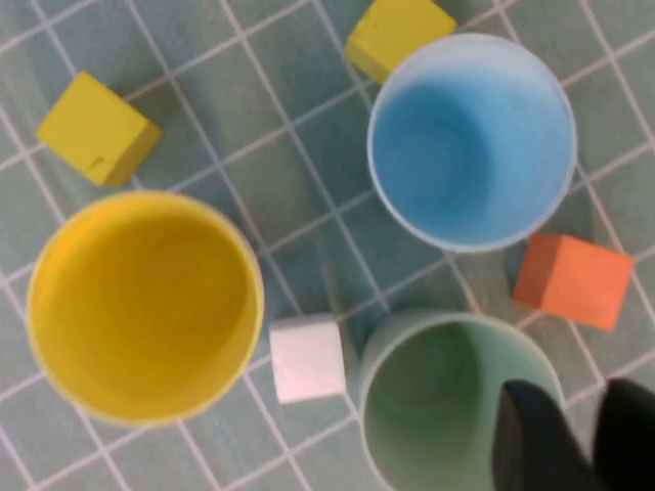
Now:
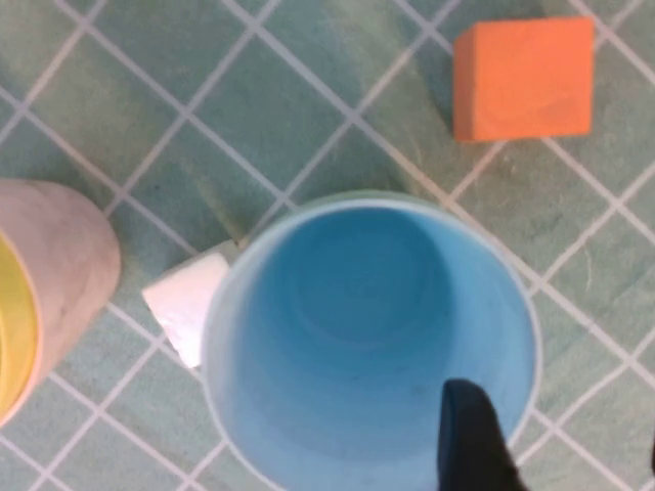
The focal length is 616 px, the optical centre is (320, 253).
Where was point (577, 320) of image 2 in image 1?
hidden
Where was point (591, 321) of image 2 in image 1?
hidden
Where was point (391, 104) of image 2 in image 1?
[478, 259]
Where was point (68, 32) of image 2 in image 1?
[277, 127]
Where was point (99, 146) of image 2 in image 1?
[266, 213]
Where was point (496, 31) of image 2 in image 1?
[578, 244]
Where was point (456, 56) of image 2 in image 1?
[535, 245]
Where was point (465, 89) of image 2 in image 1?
[538, 270]
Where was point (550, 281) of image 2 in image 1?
hidden
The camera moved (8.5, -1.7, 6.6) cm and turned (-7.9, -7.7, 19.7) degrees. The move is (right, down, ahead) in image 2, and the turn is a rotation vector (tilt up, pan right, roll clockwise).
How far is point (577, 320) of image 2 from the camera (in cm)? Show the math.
In image 1: hidden, so can't triangulate
Depth ≈ 26.7 cm
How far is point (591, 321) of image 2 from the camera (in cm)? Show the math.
In image 1: hidden, so can't triangulate
Depth ≈ 26.7 cm
